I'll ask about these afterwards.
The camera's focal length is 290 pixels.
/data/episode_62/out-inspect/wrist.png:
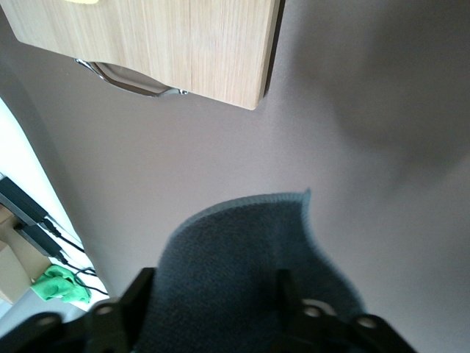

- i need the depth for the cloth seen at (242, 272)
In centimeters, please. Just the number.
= 13.7
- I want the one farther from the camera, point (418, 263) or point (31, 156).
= point (31, 156)
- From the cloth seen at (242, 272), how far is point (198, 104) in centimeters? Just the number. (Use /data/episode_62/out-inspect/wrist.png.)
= 15.5
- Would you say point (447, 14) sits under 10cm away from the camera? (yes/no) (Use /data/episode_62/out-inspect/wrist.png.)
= No
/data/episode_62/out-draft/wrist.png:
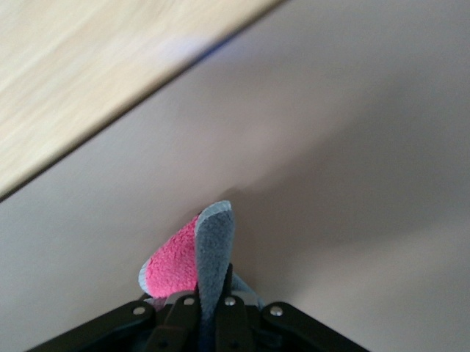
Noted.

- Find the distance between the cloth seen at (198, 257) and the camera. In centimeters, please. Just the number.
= 13.2
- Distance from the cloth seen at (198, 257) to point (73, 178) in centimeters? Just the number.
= 8.2
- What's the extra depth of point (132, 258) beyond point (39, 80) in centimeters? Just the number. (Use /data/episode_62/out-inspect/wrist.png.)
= 23.4
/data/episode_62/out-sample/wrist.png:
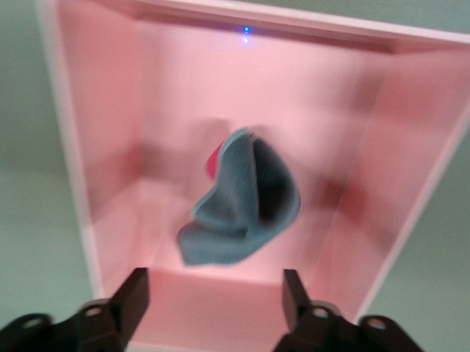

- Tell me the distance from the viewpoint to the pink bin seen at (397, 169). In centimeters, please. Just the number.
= 21.9
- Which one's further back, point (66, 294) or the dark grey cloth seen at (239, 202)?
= point (66, 294)
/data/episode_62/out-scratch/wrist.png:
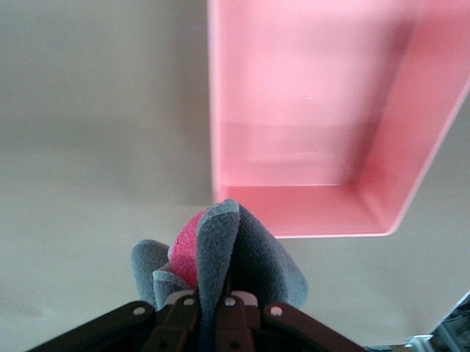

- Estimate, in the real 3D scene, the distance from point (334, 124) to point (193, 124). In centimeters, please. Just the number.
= 19.4
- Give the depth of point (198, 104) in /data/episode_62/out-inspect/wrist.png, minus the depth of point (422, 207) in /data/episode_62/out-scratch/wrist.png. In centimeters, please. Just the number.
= -25.8
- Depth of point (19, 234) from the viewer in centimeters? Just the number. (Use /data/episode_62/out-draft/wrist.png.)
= 16.2
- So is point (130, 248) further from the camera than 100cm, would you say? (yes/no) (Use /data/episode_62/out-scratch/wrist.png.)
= No
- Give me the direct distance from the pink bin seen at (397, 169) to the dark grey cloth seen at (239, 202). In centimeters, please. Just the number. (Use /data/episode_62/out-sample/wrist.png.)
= 12.4
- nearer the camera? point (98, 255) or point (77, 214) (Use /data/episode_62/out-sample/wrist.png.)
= point (98, 255)
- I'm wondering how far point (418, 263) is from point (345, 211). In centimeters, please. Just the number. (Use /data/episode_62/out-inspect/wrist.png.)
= 8.7
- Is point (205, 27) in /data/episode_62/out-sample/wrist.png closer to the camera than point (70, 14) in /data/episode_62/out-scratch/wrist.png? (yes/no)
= Yes
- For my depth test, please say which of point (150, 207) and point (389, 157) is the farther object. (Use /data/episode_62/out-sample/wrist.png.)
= point (150, 207)
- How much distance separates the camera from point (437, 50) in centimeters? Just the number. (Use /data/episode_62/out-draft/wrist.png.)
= 13.5
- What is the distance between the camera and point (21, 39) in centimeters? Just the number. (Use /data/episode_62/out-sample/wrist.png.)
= 24.8
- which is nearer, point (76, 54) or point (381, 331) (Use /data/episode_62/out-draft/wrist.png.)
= point (76, 54)
